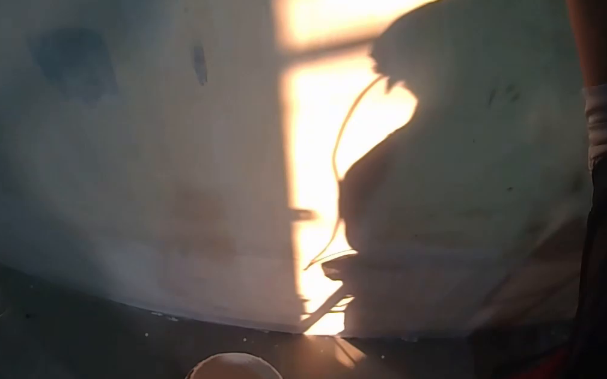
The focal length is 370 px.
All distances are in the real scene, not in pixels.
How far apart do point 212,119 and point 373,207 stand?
1.296ft

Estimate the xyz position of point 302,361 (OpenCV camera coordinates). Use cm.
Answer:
(0.4, 73.8, 146.6)

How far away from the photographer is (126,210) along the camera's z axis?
0.893 metres

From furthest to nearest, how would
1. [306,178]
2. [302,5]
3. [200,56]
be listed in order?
1. [306,178]
2. [200,56]
3. [302,5]

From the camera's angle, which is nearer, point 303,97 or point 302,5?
point 302,5

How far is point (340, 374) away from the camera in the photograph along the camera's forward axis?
1.416 metres

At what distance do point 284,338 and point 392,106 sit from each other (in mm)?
1251

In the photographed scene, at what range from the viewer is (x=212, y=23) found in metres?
0.501

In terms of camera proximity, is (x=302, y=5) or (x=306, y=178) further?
(x=306, y=178)

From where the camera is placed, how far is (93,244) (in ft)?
3.409

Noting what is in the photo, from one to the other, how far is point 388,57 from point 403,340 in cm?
131.6

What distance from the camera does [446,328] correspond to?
4.440 ft

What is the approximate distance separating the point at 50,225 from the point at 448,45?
3.946ft

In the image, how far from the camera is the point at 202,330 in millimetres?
1566

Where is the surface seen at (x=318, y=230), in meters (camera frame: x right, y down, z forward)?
(0.037, 0.101, 0.900)

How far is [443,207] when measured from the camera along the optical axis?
0.790 m

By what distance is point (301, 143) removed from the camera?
26.98 inches

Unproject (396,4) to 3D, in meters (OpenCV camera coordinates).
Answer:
(0.135, -0.255, 0.459)

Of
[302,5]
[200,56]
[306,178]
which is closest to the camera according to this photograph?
[302,5]

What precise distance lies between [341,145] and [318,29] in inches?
9.54

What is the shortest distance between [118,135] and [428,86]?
61.2 cm

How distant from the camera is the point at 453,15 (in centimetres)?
46.5
